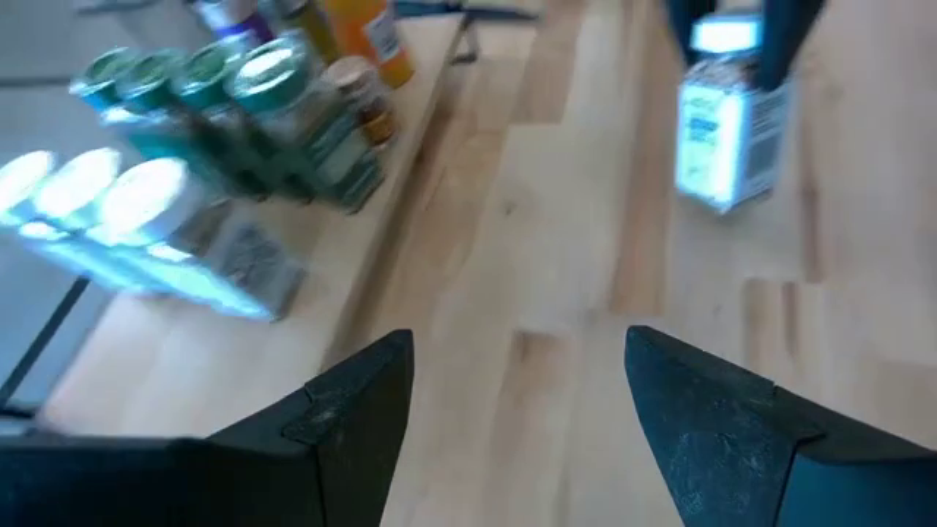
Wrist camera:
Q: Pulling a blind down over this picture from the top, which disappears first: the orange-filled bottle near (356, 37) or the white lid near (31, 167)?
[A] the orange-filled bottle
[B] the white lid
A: A
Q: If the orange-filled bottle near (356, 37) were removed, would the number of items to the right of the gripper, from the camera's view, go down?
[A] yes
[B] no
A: B
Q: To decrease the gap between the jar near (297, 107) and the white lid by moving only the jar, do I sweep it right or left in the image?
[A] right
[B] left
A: B
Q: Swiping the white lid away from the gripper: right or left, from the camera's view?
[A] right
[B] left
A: B
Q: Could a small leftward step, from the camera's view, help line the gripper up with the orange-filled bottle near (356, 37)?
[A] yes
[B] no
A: A
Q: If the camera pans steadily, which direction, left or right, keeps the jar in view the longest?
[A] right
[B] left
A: B
